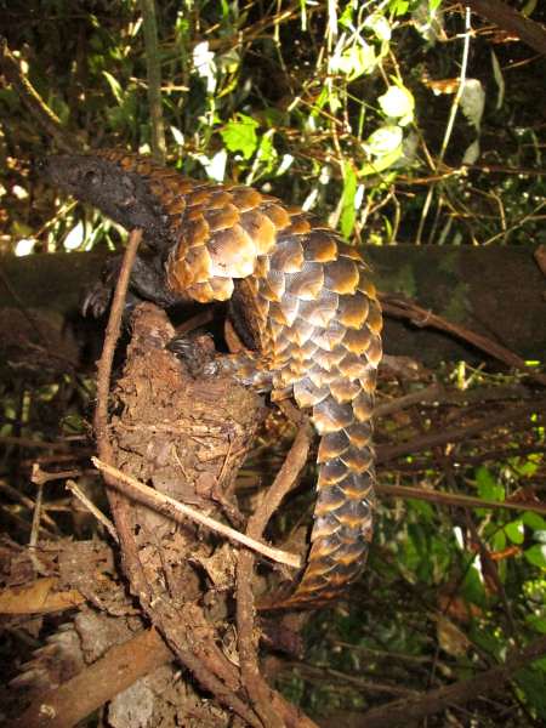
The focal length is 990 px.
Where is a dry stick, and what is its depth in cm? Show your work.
Pixel: (191, 513)
Opposite edges: (91, 460), (300, 567)
Size in pixels = sqrt((300 - 91)^2 + (567 - 460)^2) = 235 px
Actual size: about 20.0 cm
Distance from the camera = focal length * actual size / size in pixels = 990 * 20.0 / 235 = 84.3 cm
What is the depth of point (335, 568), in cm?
104.4
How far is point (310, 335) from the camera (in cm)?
107.1
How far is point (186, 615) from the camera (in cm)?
89.2
